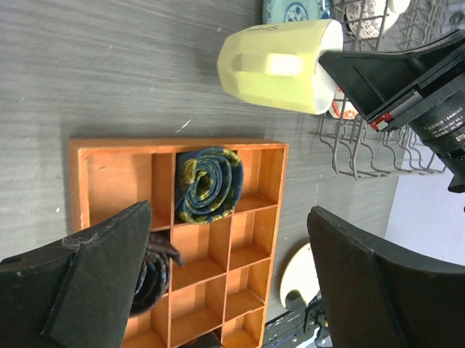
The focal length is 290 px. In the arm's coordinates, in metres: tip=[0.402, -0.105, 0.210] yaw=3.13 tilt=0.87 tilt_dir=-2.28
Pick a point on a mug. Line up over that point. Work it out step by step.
Mug: at (269, 65)
Where the gripper would land: (117, 152)
Gap right in the image ≈ 0.080 m
Gap up in the image ≈ 0.082 m
Image right, in the arm's axes = (cos(yaw), sin(yaw)) = (cos(3.13), sin(3.13)) = (-1.000, 0.012)
Image up, in the arm's axes = (-sin(yaw), cos(yaw)) = (-0.012, -1.000)
Move = gap right × image right + gap up × image up = 0.080 × (-1.000, 0.012) + 0.082 × (-0.012, -1.000) = (-0.081, -0.081) m
New position = tip + move = (0.402, -0.105) + (-0.081, -0.081) = (0.321, -0.186) m
Length of the move = √((-0.081)² + (-0.081)²) = 0.115 m
Lined up before the move (within 0.02 m)? 0.115 ≥ 0.02, so no
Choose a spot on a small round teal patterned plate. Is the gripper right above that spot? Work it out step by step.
Small round teal patterned plate: at (291, 14)
Where the gripper would land: (117, 152)
Gap right in the image ≈ 0.250 m
Gap up in the image ≈ 0.175 m
Image right, in the arm's axes = (cos(yaw), sin(yaw)) = (cos(3.13), sin(3.13)) = (-1.000, 0.012)
Image up, in the arm's axes = (-sin(yaw), cos(yaw)) = (-0.012, -1.000)
Move = gap right × image right + gap up × image up = 0.250 × (-1.000, 0.012) + 0.175 × (-0.012, -1.000) = (-0.252, -0.172) m
New position = tip + move = (0.402, -0.105) + (-0.252, -0.172) = (0.150, -0.277) m
Length of the move = √((-0.252)² + (-0.172)²) = 0.305 m
Lined up (within 0.02 m)? 0.305 ≥ 0.02, so no
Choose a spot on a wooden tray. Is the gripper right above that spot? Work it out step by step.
Wooden tray: at (219, 293)
Where the gripper would land: (117, 152)
Gap right in the image ≈ 0.112 m
Gap up in the image ≈ -0.209 m
Image right, in the arm's axes = (cos(yaw), sin(yaw)) = (cos(3.13), sin(3.13)) = (-1.000, 0.012)
Image up, in the arm's axes = (-sin(yaw), cos(yaw)) = (-0.012, -1.000)
Move = gap right × image right + gap up × image up = 0.112 × (-1.000, 0.012) + (-0.209) × (-0.012, -1.000) = (-0.109, 0.210) m
New position = tip + move = (0.402, -0.105) + (-0.109, 0.210) = (0.293, 0.105) m
Length of the move = √((-0.109)² + 0.210²) = 0.237 m
Lined up (within 0.02 m)? 0.237 ≥ 0.02, so no
